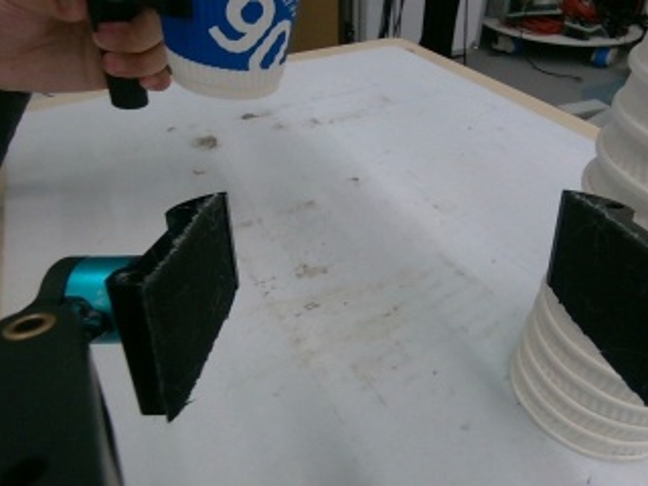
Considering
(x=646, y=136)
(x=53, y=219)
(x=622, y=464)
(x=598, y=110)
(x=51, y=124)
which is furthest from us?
(x=598, y=110)

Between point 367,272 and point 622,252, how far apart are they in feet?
0.692

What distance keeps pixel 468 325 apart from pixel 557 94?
246.9cm

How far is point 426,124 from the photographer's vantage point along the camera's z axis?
45.8 centimetres

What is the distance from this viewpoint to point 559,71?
2.518m

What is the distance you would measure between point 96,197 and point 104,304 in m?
0.325

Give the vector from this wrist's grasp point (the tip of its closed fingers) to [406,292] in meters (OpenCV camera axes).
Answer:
(0.035, 0.025, 0.165)

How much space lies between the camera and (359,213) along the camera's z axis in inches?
13.44

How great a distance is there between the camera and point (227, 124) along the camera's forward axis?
18.33 inches

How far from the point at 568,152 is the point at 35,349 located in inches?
17.78

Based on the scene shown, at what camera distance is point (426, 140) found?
42.9cm

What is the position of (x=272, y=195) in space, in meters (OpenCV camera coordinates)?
(-0.041, -0.039, 0.364)

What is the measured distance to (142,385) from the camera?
0.258 feet

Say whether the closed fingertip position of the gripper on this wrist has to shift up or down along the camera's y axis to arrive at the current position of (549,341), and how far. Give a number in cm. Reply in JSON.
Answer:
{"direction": "down", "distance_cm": 3.6}

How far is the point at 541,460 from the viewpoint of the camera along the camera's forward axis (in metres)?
0.193

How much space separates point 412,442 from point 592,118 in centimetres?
192.2

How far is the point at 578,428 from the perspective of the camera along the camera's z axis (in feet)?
0.610

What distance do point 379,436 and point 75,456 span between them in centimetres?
18.1

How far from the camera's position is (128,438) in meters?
0.213

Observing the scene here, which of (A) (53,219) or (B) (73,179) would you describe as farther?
(B) (73,179)

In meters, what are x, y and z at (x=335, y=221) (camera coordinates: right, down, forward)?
(0.009, -0.016, 0.335)

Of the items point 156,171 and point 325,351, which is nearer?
point 325,351

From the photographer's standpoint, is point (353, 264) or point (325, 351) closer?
point (325, 351)

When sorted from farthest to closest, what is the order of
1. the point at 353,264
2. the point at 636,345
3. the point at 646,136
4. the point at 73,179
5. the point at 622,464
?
1. the point at 73,179
2. the point at 353,264
3. the point at 622,464
4. the point at 646,136
5. the point at 636,345

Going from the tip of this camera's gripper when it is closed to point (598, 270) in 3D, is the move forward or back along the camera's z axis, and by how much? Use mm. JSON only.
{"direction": "back", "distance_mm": 20}

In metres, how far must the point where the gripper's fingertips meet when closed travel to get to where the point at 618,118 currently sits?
0.093

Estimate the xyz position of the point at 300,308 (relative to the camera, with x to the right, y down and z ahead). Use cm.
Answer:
(-1.4, 4.0, 26.9)
